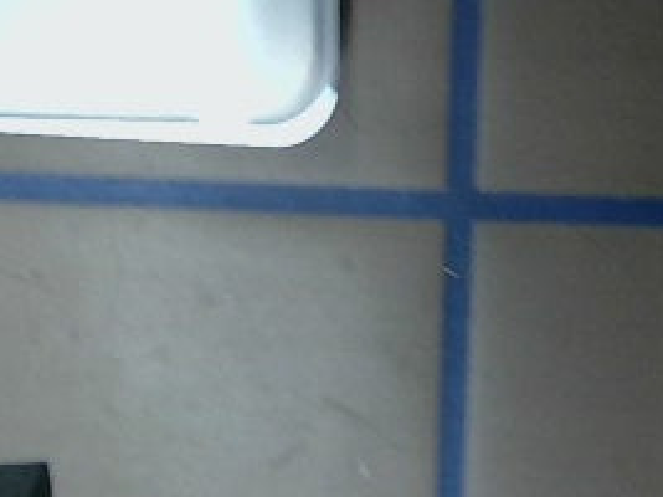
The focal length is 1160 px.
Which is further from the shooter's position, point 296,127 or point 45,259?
point 45,259

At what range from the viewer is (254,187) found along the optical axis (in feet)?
1.31

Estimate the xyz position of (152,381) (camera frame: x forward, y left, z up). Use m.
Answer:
(0.424, 0.064, -0.047)

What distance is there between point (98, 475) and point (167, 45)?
167 millimetres

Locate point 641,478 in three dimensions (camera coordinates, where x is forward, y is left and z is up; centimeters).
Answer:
(43.4, -11.2, -8.2)

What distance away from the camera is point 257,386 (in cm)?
42.4

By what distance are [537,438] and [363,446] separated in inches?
2.45

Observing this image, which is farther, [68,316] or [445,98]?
[68,316]

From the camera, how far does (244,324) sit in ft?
1.36

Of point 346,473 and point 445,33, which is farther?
point 346,473

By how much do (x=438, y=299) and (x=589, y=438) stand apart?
0.250 feet

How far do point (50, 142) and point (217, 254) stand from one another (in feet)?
0.23

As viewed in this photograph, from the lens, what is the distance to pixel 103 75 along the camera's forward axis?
0.37 metres

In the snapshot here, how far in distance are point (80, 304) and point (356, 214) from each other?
0.338 ft

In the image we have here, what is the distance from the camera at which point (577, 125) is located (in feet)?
1.28

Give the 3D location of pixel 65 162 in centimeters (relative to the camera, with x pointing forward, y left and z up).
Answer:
(39.6, 9.1, 2.9)

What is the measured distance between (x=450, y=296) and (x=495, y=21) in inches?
3.85

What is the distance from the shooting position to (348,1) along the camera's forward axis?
0.38m

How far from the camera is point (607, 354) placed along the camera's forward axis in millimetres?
418

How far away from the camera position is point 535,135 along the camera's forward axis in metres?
0.39

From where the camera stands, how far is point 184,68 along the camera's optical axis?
1.216 ft
